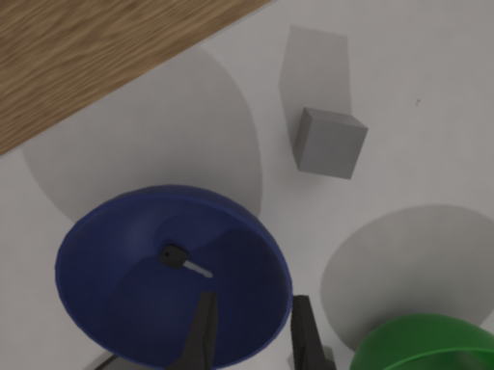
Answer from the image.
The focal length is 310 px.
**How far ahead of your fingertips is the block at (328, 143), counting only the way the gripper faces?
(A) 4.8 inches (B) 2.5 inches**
B

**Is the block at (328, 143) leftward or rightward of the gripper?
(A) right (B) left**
A

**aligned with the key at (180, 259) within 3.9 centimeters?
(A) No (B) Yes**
A

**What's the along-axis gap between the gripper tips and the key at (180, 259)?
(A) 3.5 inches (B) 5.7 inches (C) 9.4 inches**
A

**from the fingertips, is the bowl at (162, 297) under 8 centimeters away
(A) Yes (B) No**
B

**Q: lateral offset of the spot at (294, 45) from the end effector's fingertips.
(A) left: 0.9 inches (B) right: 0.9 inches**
B

